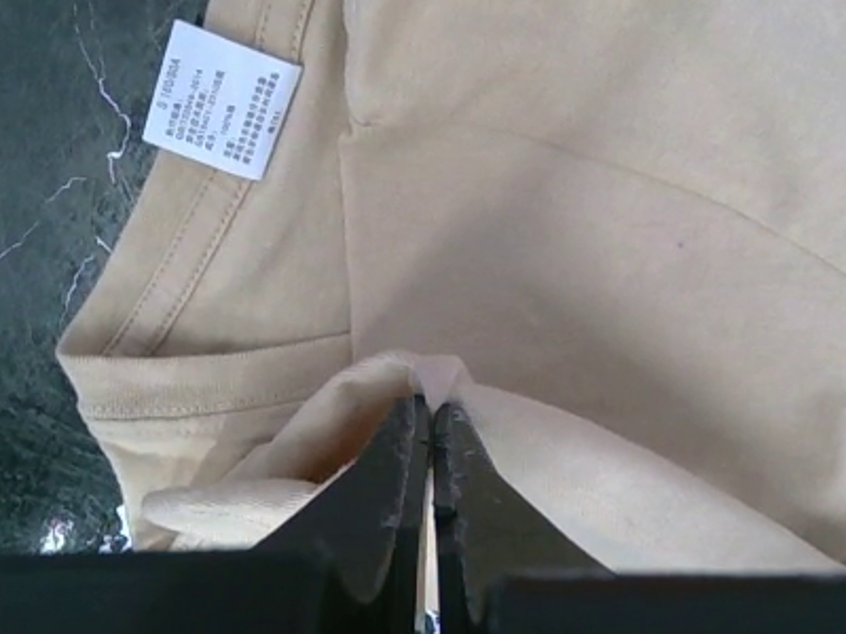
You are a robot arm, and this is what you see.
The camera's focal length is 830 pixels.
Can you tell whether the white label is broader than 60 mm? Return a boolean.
False

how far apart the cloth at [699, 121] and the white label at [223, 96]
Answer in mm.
114 mm

